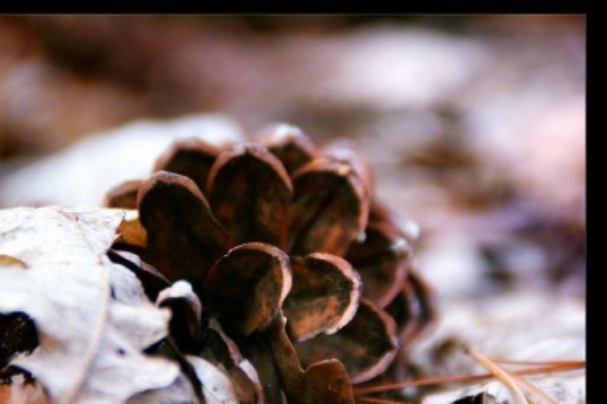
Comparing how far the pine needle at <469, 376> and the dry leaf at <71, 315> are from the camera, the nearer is the dry leaf.
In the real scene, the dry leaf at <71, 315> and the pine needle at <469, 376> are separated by 7 cm, point to point.
